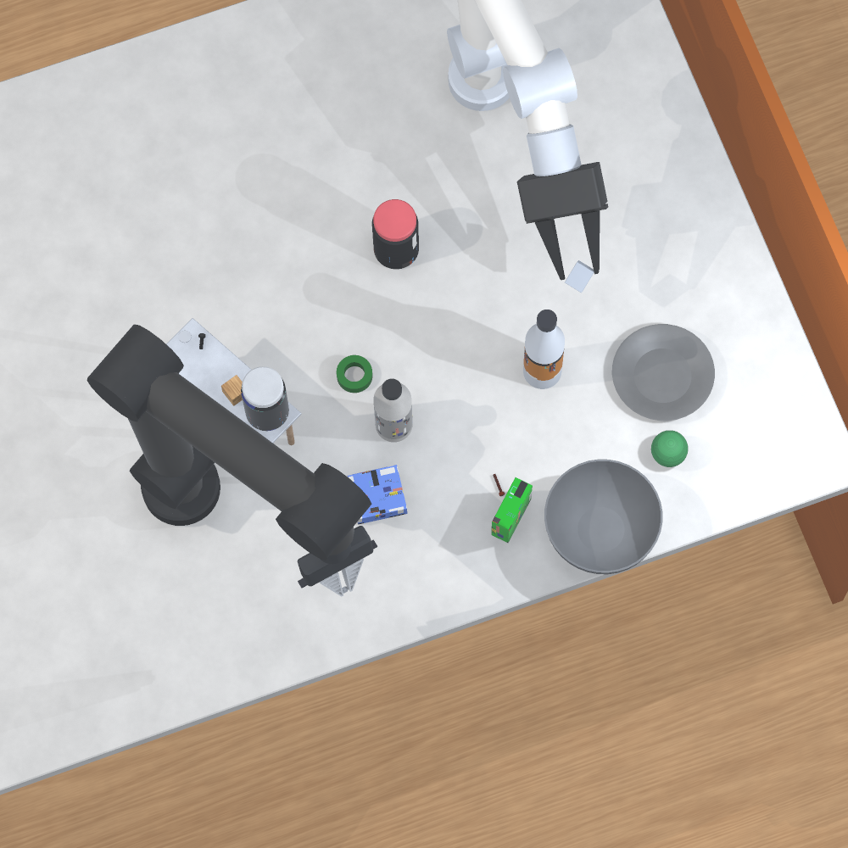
Is it more than 1.8 meters from the camera to pixel (x=801, y=329)?
=> yes
How do pixel (x=8, y=845) and the jar @ (x=265, y=398) compare, which is closer to the camera?
=> the jar @ (x=265, y=398)
is the camera less than 2 meters away from the cube @ (x=232, y=390)
=> no
From where this photo was taken, how far away is pixel (x=814, y=213)?
=> 4.36 meters
Could you tell me how far apart the jar @ (x=265, y=398) and the cube @ (x=232, y=390) really are?
=> 0.11 meters
i need the depth for pixel (x=184, y=400)
=> 3.95 meters
What's the depth of pixel (x=514, y=482) in this frame?
=> 4.36 meters
What's the depth of pixel (x=669, y=399) in this frame?
=> 4.47 meters
